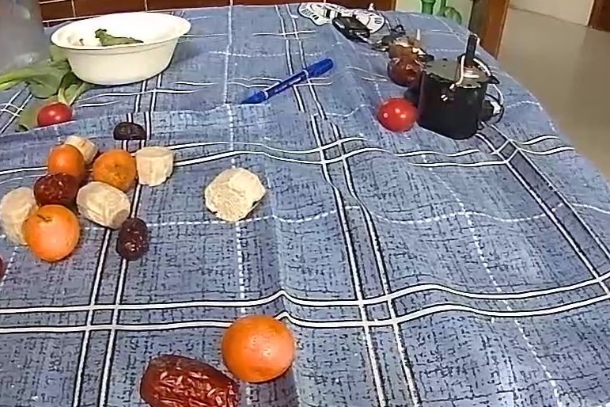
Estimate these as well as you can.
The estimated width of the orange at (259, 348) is 33 millimeters.
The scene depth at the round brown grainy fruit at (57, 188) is 279 millimeters.
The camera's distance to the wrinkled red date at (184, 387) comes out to 200 millimeters.
